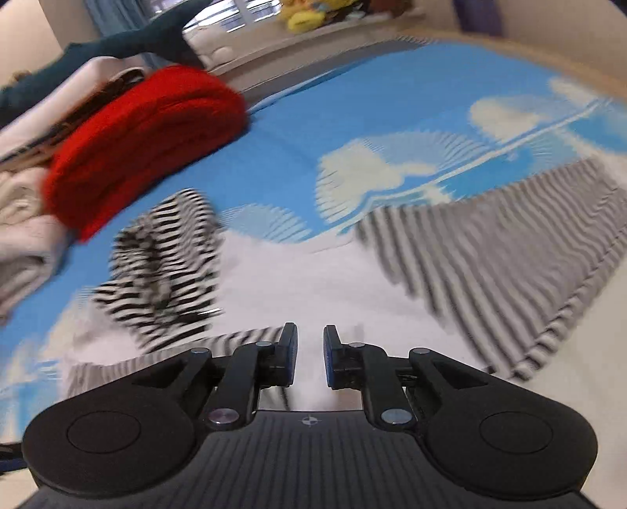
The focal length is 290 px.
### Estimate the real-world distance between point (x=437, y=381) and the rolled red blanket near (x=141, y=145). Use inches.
27.6 in

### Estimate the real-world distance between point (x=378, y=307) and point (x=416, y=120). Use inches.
14.4 in

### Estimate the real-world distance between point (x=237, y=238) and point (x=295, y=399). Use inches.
8.1 in

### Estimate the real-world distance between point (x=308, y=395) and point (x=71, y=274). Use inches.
26.1 in

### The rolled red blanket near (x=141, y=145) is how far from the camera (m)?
0.545 m

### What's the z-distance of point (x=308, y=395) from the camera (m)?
0.217 m

